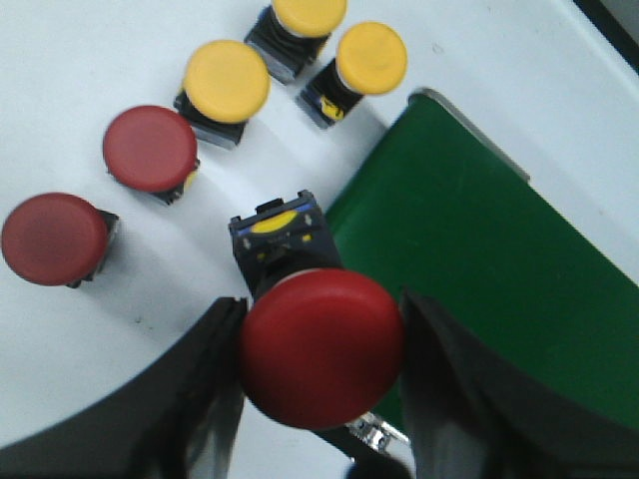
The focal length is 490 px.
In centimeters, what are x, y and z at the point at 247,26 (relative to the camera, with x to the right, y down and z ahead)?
(-4.5, -11.7, 30.2)

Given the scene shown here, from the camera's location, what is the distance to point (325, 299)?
4.17 inches

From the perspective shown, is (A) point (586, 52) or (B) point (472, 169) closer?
(B) point (472, 169)

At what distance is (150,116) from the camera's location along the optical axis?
210 millimetres

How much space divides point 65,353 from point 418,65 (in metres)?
0.279

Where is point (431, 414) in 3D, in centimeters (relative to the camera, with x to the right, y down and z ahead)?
(2.2, 3.9, 9.8)

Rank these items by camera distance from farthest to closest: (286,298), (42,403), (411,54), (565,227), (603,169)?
1. (603,169)
2. (411,54)
3. (565,227)
4. (42,403)
5. (286,298)

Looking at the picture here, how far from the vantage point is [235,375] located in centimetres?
11.1

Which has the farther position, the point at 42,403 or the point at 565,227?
the point at 565,227

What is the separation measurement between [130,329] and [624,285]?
11.25 inches

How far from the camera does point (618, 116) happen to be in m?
0.390

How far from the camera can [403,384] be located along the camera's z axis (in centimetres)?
12.0

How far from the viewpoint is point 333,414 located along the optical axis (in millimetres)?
111

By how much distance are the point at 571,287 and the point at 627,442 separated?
0.243 metres

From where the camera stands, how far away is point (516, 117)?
35.9 centimetres

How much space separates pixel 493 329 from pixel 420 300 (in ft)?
0.546

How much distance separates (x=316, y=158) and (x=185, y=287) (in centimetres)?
11.2

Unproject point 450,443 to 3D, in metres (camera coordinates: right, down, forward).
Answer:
(0.023, 0.040, 0.087)

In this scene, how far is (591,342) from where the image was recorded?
0.282m

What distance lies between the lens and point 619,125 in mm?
389

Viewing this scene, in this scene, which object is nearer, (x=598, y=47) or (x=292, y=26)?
(x=292, y=26)

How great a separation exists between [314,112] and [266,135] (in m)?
0.033

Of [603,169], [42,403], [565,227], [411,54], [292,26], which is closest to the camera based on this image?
[292,26]
